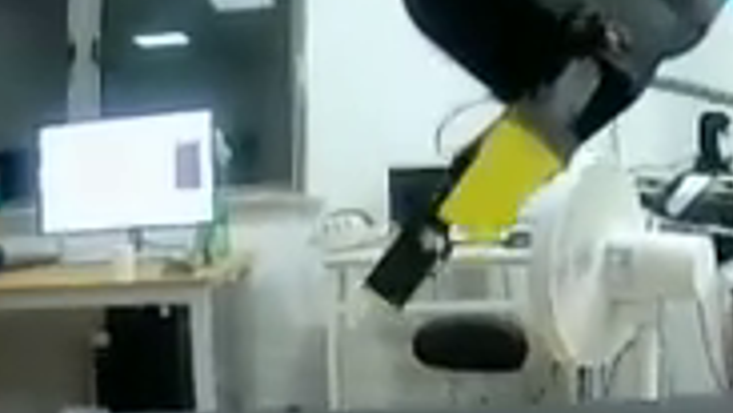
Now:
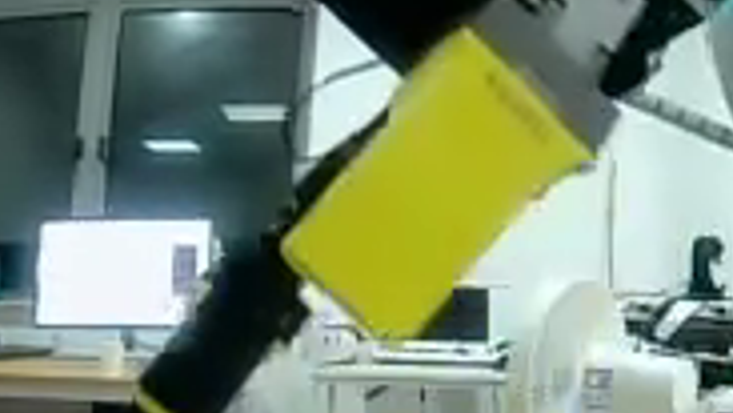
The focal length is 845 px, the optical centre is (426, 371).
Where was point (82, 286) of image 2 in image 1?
[85, 192]
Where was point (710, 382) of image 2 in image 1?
[724, 257]
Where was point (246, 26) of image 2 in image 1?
out of view
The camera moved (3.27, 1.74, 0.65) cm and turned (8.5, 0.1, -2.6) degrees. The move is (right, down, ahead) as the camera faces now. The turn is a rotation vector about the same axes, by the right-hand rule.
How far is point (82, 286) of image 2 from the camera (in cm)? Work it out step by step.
In image 1: (85, 192)
Lens distortion: too large to triangulate
Estimated depth ≈ 231.8 cm
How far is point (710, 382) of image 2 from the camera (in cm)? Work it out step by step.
In image 1: (724, 257)
Lens distortion: too large to triangulate
Estimated depth ≈ 181.0 cm
